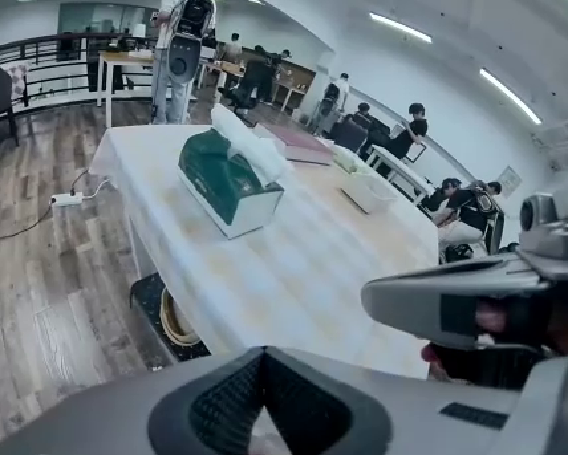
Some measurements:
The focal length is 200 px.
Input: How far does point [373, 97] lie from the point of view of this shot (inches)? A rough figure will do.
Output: 162in.
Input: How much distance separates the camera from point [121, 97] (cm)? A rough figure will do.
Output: 216cm.
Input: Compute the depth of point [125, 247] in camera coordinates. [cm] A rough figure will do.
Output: 90cm.
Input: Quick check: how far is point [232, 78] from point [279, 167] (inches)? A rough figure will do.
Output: 131in.
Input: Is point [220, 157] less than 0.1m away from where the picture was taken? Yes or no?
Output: No.
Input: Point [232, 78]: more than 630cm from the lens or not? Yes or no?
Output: No.
